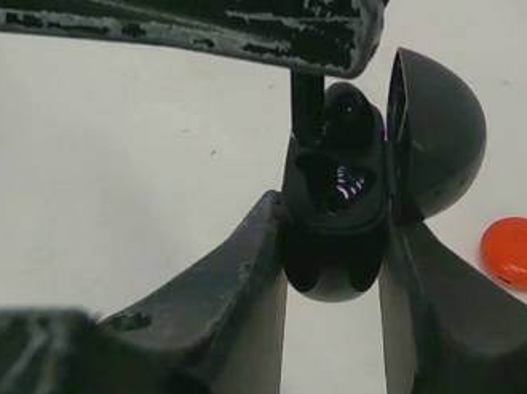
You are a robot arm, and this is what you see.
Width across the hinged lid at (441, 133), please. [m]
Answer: 0.018
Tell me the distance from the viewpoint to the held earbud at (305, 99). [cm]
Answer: 12.5
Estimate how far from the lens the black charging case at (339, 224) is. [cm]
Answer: 11.4
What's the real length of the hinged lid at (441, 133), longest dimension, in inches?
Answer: 1.2
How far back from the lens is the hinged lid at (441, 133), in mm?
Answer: 112
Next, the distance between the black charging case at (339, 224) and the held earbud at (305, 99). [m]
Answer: 0.027
